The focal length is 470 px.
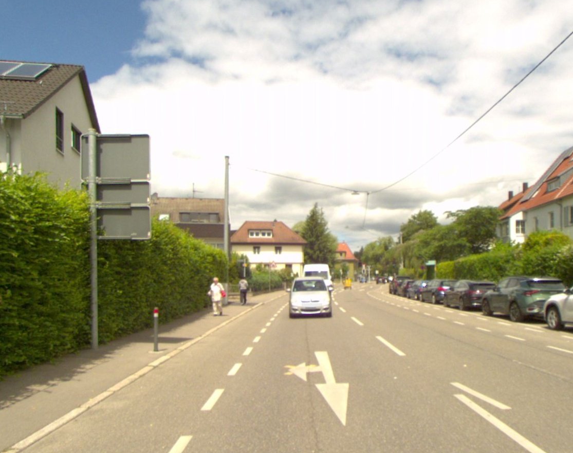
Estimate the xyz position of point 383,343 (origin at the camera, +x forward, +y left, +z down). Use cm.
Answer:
(1115, -241, 290)

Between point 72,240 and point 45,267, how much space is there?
1.70 m

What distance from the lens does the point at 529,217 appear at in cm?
4238

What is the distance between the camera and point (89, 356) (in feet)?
31.7

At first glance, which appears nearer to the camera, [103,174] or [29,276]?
[29,276]

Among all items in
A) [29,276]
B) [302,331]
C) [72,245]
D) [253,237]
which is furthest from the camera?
[253,237]

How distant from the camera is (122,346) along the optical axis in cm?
1125

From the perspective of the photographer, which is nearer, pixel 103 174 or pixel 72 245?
pixel 72 245

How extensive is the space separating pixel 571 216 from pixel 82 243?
36.4 meters

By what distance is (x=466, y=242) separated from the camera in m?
41.0

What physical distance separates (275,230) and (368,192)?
4717cm

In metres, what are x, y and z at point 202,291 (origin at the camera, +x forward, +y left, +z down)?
(21.18, 3.75, 2.99)

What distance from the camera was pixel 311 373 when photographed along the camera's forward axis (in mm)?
7946

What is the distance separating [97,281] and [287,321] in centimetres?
874

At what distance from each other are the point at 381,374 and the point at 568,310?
25.1ft

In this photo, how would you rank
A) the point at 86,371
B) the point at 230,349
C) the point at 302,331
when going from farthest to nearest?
the point at 302,331 > the point at 230,349 > the point at 86,371

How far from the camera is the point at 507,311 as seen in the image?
16316mm

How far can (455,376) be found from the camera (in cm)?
736

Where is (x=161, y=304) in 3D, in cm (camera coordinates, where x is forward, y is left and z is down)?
(1446, 382, 244)

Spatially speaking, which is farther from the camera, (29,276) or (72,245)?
(72,245)

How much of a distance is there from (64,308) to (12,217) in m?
2.43

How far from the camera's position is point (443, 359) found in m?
8.94

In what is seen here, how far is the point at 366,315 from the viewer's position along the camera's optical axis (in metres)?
19.1
